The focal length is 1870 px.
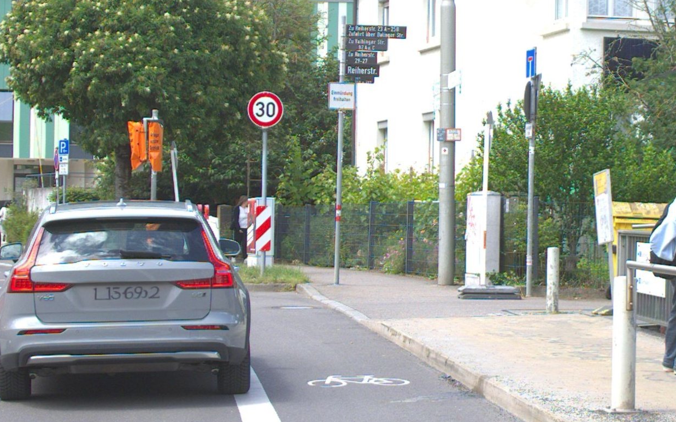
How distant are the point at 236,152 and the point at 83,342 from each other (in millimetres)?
37813

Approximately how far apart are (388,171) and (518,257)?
63.0ft

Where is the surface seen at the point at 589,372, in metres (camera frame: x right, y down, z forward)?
(1.88, 1.20, 13.92)

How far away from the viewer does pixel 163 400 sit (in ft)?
44.5

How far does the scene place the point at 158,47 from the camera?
131 ft

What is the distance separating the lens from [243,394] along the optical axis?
44.4 feet

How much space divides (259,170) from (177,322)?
1488 inches

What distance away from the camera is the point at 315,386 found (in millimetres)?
14455

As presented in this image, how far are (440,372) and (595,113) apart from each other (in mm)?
13357

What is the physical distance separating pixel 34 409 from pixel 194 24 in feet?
91.3

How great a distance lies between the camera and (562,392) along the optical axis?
41.4 ft

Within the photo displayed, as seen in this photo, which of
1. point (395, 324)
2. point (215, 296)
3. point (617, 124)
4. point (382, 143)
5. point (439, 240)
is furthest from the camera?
point (382, 143)

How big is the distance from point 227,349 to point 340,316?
9684 millimetres

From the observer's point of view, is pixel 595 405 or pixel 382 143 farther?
pixel 382 143

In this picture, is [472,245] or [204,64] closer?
[472,245]

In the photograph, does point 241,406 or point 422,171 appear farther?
point 422,171

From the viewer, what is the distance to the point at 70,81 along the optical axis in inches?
1641

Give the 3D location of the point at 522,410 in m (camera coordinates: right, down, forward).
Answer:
(1.25, 1.35, 12.71)

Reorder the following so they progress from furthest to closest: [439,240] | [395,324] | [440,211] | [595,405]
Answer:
[440,211], [439,240], [395,324], [595,405]

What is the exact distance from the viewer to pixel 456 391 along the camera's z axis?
45.7ft

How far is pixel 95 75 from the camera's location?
3995 cm

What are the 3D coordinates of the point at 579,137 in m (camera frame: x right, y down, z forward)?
(3.62, -1.10, 28.00)

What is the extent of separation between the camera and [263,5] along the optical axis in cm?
4302
